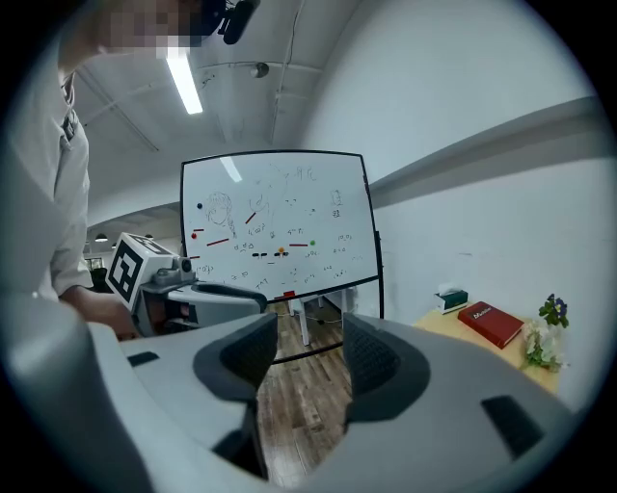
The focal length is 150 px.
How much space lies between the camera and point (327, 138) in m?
1.340

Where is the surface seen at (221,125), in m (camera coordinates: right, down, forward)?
(-1.455, -2.005, 1.839)

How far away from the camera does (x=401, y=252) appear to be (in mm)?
920

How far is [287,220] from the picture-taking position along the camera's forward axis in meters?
0.796

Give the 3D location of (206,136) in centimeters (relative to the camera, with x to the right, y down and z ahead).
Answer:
(-193.3, -207.4, 208.0)

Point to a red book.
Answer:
(492, 323)

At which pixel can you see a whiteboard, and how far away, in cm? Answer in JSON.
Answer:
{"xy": [275, 225], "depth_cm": 77.9}

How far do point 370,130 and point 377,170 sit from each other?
0.973 feet

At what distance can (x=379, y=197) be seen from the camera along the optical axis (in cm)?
104.9

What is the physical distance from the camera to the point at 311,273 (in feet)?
2.711

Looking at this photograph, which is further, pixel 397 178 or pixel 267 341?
pixel 397 178

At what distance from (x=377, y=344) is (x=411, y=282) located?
1.060m

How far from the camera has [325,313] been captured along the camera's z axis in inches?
81.21

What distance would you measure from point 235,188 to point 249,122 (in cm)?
225.4

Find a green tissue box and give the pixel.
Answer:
[448, 299]

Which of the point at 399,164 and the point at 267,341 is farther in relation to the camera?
the point at 399,164

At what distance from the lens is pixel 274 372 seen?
104.6 cm

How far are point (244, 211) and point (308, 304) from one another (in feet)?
7.005

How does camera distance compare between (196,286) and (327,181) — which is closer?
(196,286)

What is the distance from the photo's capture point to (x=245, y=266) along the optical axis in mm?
739
